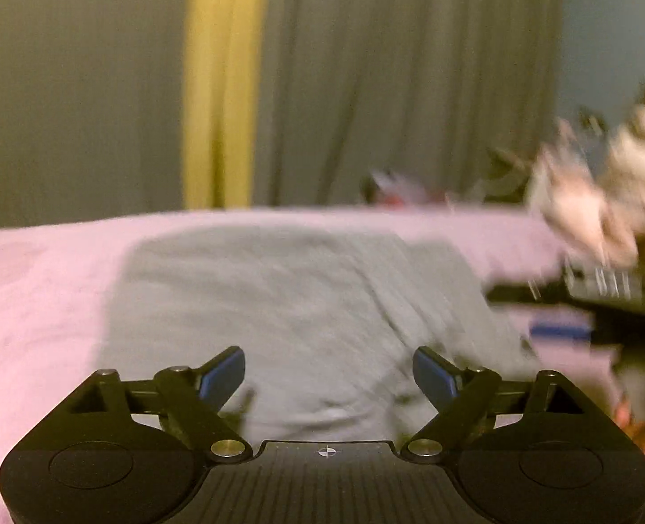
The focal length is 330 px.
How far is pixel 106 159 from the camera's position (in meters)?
0.909

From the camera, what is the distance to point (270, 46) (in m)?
0.887

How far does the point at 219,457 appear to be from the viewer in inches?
2.26

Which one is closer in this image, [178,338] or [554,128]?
[178,338]

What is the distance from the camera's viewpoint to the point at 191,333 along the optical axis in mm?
254

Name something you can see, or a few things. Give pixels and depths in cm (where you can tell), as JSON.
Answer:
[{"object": "pink bed cover", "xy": [34, 297]}, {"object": "grey pants", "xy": [279, 314]}, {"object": "yellow strip", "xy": [221, 87], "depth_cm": 92.9}]

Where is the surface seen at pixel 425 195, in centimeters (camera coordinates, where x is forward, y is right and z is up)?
(122.0, 39.2, 25.4)

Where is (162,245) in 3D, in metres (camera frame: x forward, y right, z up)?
(0.378, -0.195, 0.022)

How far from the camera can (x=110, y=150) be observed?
89.8 centimetres

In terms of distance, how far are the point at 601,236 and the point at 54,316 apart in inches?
32.42

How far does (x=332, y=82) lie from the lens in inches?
40.35

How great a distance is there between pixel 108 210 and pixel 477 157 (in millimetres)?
1494

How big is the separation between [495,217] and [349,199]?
0.763m

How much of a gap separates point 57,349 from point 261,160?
941 mm

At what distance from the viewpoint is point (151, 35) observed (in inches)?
29.75

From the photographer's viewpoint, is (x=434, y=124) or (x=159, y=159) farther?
(x=434, y=124)

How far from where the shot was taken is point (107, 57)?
73.8 centimetres

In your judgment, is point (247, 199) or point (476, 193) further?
point (476, 193)
